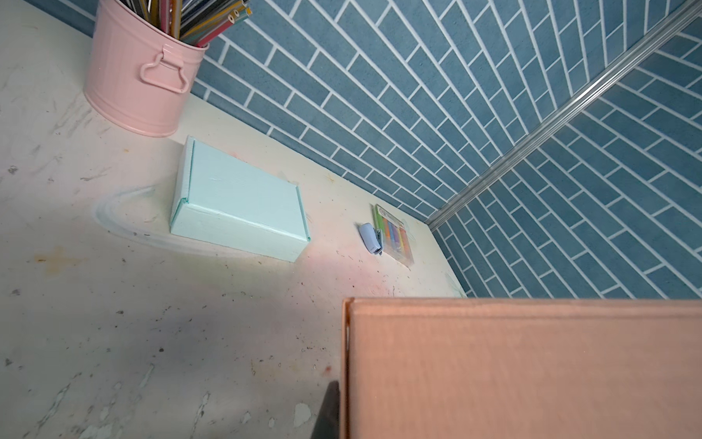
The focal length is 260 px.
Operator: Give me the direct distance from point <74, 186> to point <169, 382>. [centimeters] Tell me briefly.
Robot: About 18.7 centimetres apart.
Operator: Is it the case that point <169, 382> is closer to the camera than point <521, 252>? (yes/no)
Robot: yes
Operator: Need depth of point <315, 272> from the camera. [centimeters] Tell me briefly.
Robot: Roughly 37.8 centimetres.
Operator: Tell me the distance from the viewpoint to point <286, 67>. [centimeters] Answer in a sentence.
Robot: I'd estimate 50.3 centimetres.
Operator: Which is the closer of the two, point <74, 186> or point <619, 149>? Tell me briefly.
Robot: Going with point <74, 186>.
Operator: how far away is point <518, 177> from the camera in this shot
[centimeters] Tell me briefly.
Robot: 83.9 centimetres or so.
